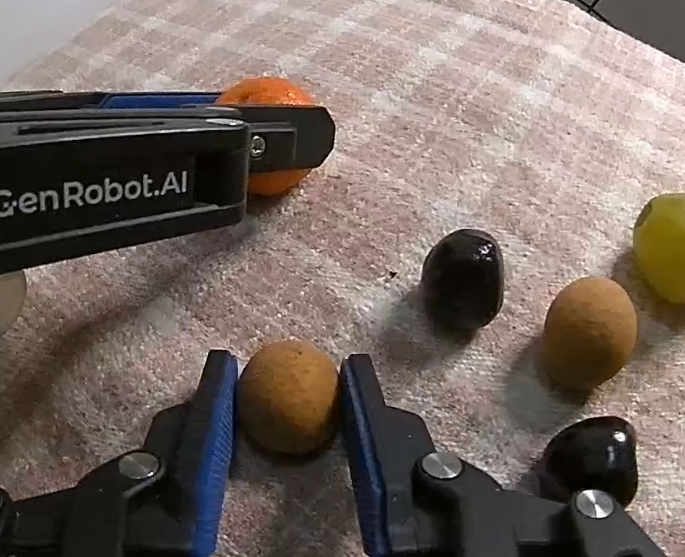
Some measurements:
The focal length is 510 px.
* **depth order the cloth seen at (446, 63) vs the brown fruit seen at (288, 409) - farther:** The cloth.
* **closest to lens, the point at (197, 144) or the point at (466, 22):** The point at (197, 144).
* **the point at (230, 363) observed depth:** 11.7 cm.
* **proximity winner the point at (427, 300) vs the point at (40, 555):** The point at (40, 555).
